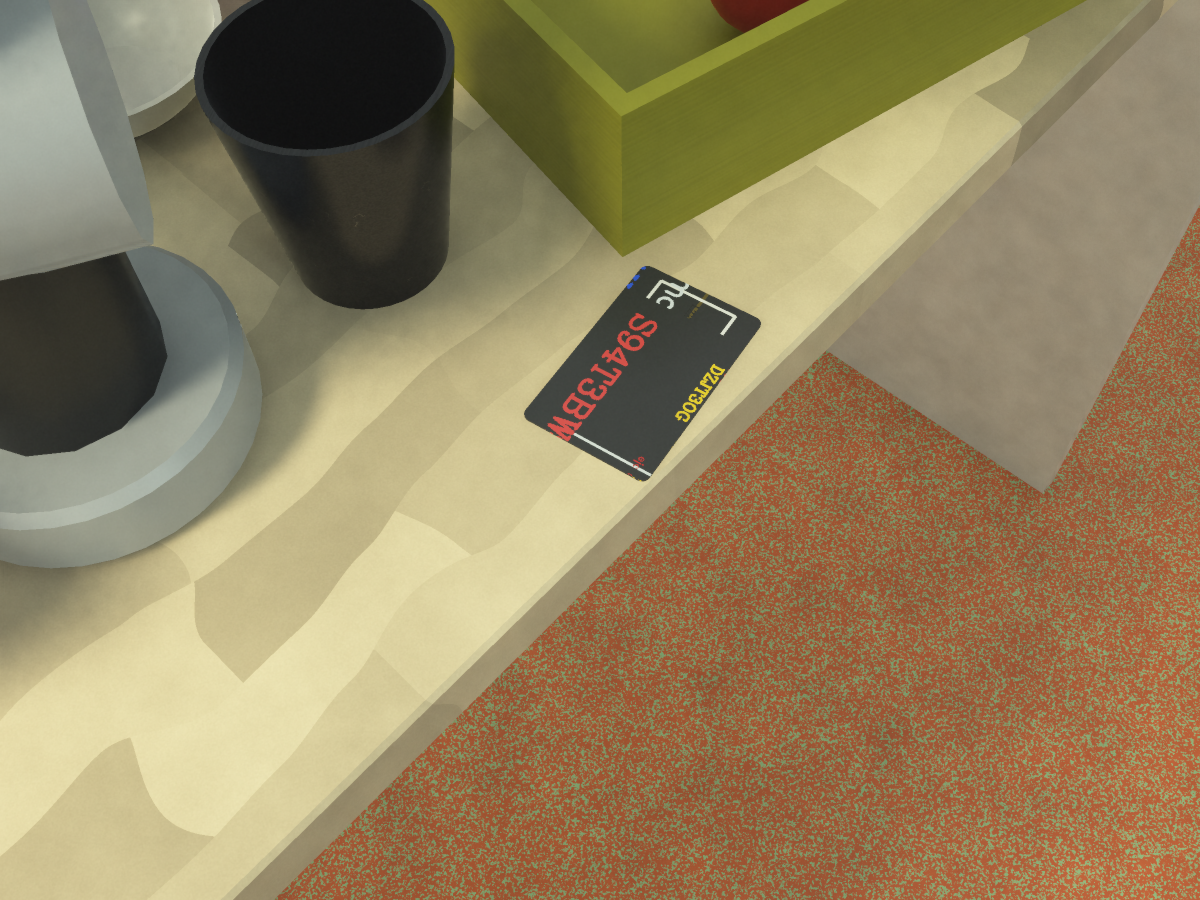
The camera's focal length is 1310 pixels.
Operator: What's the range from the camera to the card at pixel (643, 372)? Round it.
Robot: 0.49 metres
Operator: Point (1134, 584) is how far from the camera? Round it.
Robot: 1.32 metres
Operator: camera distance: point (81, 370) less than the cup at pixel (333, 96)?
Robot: yes
